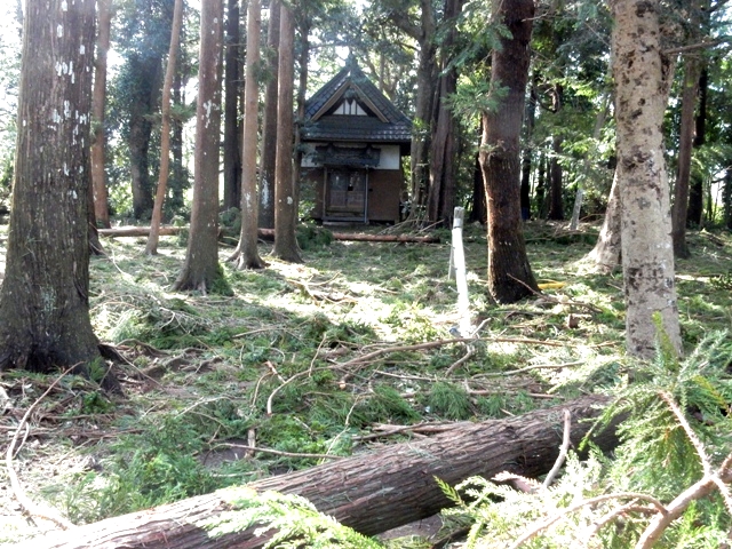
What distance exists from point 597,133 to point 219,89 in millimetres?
10171

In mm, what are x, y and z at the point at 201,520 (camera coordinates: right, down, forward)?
(-601, 903, 2553)

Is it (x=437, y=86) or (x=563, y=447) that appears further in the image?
(x=437, y=86)

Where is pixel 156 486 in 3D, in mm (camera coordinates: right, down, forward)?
(-1278, 1292, 4242)

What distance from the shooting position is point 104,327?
8.46 meters

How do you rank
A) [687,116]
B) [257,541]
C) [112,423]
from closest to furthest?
[257,541], [112,423], [687,116]

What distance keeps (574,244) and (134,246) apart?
12910 mm

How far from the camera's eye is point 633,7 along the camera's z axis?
18.8 ft

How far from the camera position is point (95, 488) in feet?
13.2

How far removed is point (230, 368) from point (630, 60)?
4861 millimetres

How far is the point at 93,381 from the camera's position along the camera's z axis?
6.08m

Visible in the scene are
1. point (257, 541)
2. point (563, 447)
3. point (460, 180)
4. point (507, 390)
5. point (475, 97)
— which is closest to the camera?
point (257, 541)

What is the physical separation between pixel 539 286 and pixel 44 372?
8478 millimetres

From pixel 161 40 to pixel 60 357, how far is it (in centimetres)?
2632

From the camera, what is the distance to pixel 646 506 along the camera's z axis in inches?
73.2

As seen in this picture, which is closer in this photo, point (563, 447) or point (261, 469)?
point (563, 447)

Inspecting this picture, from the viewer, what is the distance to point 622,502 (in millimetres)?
2041

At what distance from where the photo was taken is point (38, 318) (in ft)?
19.7

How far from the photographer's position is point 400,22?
25312 mm

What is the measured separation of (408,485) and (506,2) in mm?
9032

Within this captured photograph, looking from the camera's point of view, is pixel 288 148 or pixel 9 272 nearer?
pixel 9 272

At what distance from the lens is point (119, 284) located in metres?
11.0

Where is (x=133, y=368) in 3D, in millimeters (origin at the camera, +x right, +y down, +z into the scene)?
(-2292, 929, 6863)
